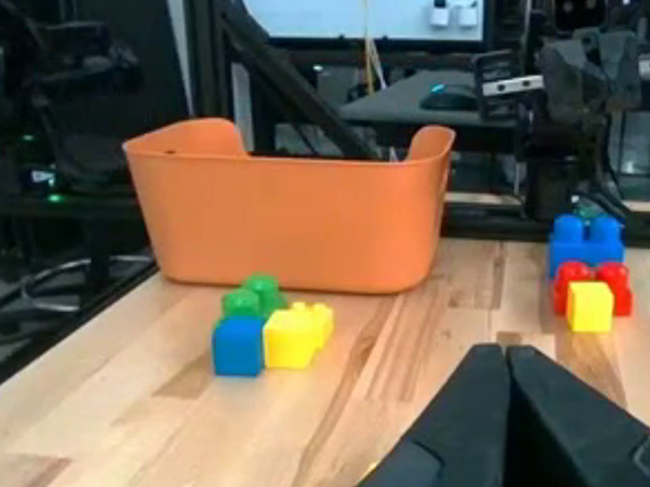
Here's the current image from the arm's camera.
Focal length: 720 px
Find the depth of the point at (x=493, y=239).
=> Around 0.755 m
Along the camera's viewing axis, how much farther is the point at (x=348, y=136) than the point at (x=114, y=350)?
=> Around 0.217 m
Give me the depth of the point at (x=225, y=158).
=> Around 0.595 m
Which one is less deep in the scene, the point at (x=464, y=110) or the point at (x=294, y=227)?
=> The point at (x=294, y=227)
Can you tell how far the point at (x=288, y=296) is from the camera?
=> Around 0.623 m
